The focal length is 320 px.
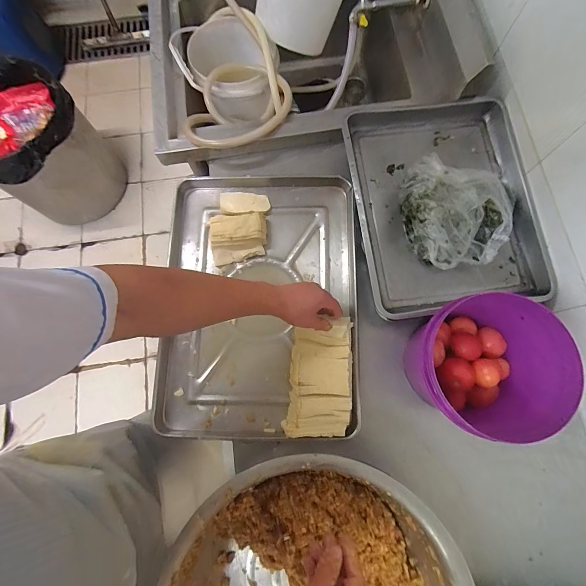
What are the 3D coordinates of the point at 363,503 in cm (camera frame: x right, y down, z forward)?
(12.3, 37.2, 55.7)

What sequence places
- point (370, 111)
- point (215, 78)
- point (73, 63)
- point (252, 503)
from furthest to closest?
point (73, 63) > point (215, 78) > point (370, 111) > point (252, 503)

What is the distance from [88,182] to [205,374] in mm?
998

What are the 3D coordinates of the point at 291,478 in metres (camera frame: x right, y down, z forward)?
(-0.002, 0.332, 0.567)

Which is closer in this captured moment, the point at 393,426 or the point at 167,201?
the point at 393,426

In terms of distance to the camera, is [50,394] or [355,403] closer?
[355,403]

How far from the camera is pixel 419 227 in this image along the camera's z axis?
0.632 meters

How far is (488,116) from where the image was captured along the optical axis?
28.74 inches

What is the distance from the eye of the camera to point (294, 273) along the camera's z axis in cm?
73.1

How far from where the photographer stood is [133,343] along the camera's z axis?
1.372 metres

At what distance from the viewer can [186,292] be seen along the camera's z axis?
1.463ft

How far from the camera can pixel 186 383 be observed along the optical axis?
666 millimetres

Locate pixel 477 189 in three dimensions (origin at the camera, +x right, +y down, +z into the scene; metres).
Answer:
(0.349, -0.195, 0.599)

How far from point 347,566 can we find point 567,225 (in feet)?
2.379

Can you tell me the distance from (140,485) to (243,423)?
8.26 inches

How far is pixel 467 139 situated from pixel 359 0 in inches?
17.33

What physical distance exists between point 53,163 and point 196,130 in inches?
27.86

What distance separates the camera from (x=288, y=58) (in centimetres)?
101.3

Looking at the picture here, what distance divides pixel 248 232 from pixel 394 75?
0.826 m

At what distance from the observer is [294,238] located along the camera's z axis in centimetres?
74.0

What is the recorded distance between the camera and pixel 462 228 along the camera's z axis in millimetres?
626

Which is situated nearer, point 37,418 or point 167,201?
point 37,418

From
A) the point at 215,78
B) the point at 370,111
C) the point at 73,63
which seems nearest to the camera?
the point at 370,111
